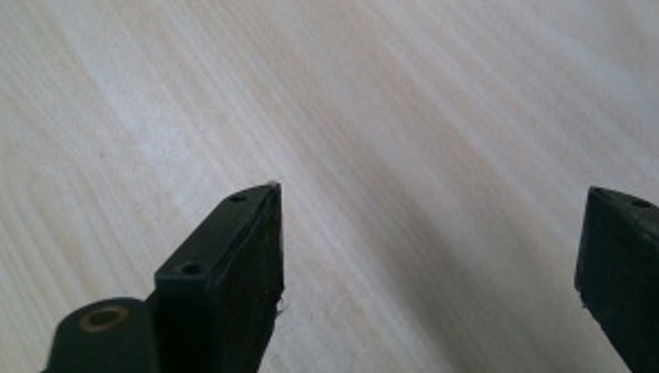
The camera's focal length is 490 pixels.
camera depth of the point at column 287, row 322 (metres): 0.143
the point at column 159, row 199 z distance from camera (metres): 0.156
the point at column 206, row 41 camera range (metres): 0.158
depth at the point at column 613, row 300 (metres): 0.082
